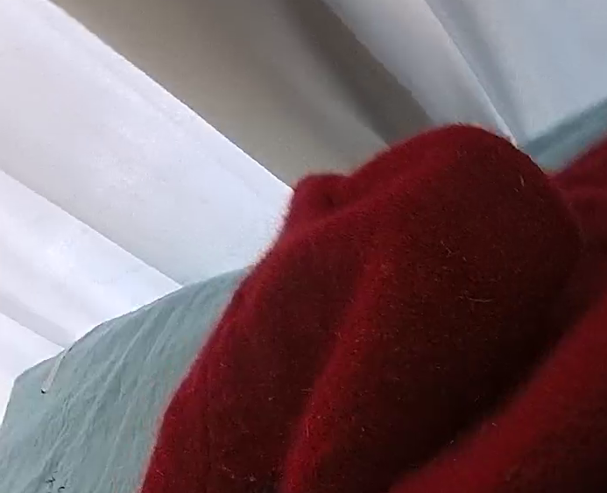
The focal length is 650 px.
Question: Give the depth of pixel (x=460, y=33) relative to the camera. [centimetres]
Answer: I'd estimate 33.8 centimetres.

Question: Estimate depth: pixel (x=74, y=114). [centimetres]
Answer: It's 41.5 centimetres away.

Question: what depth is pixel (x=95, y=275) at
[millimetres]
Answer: Estimated at 559 millimetres.

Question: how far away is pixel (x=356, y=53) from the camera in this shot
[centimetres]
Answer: I'd estimate 36.2 centimetres.

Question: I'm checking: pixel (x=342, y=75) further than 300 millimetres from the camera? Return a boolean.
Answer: True

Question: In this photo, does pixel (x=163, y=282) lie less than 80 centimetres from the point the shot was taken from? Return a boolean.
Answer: True

